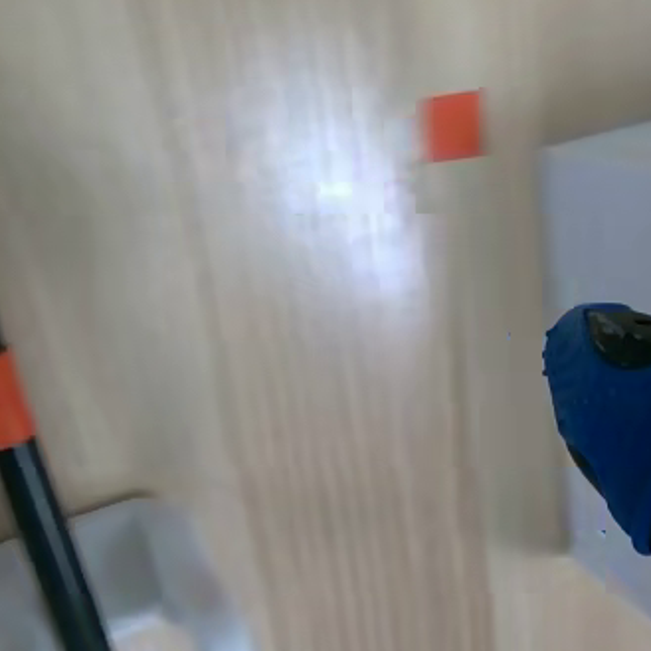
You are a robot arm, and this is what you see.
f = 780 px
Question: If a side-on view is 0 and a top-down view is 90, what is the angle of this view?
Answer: around 61 deg

